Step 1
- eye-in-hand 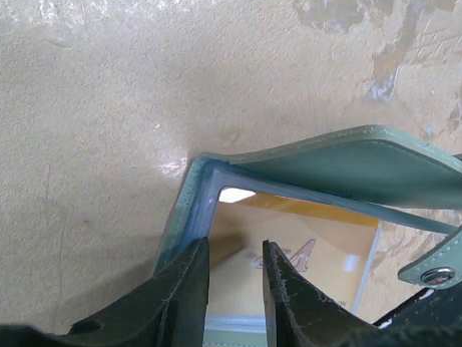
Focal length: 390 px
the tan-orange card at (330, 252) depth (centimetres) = 19
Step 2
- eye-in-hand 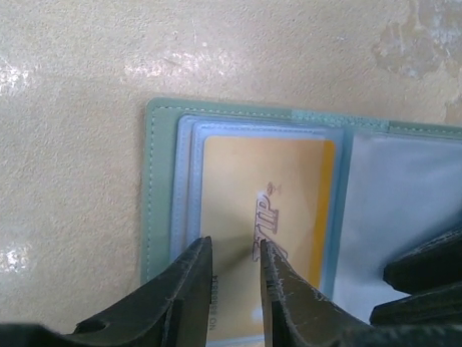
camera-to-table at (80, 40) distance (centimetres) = 14
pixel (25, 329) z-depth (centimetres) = 4
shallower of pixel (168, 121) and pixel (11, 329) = pixel (11, 329)
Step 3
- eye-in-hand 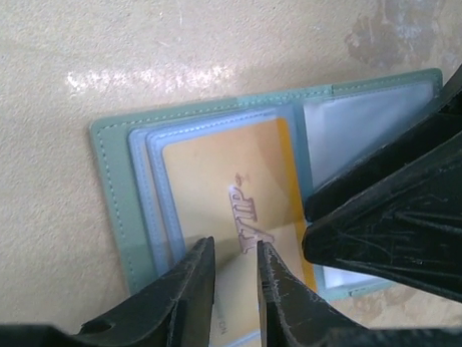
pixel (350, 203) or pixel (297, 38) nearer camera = pixel (350, 203)
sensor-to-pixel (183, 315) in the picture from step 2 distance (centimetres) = 9
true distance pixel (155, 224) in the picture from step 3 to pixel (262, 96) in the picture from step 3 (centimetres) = 7
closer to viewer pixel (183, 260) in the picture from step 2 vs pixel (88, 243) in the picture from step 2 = pixel (183, 260) in the picture from step 2
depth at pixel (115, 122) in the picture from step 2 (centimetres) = 15
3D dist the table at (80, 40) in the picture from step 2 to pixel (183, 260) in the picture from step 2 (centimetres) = 8
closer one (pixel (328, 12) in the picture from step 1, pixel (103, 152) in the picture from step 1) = pixel (103, 152) in the picture from step 1
